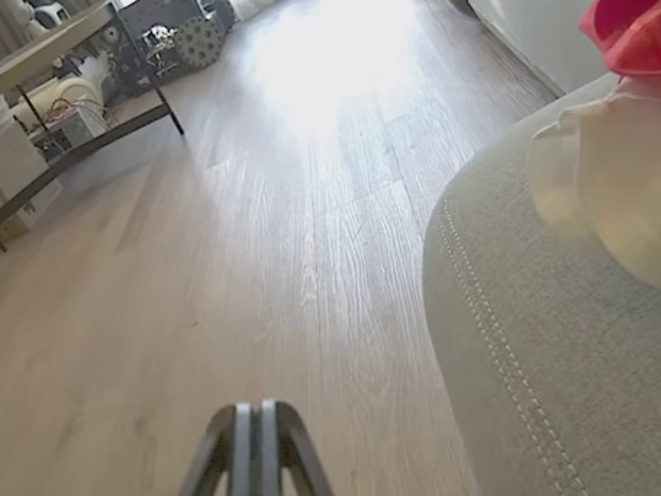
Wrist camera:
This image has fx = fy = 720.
point-to-point distance point (25,235)–point (441,86) (m): 1.5
point (350,242) or point (615,295) nearer camera: point (615,295)
viewer distance to point (441,86) (m): 1.6
d(point (596,486), point (350,242)) (m): 1.0
camera depth of point (223,122) (m): 2.3
3D dist point (203,284) to point (223,122) (m): 1.0
farther from lens, point (25,235) or point (203,284): point (25,235)
